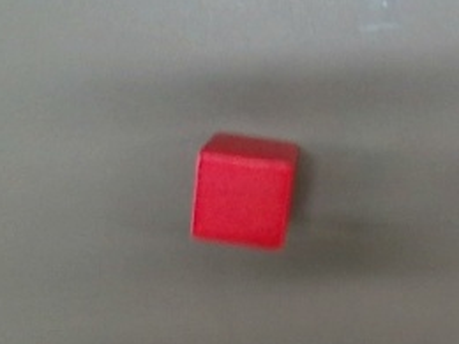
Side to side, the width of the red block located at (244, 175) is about 50 millimeters.
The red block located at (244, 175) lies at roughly 352 millimeters from the camera.
